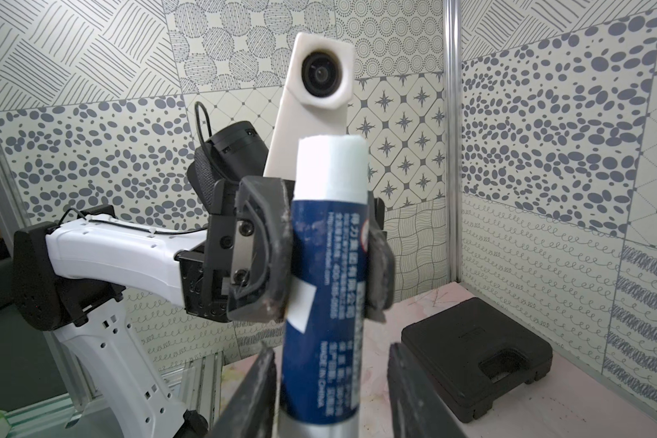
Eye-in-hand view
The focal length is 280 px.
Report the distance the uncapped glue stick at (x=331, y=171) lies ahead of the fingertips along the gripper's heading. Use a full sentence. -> In the gripper's forward direction, the gap from the tips to the uncapped glue stick at (x=331, y=171) measures 14 mm.
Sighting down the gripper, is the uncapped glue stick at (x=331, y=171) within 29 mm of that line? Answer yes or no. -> No
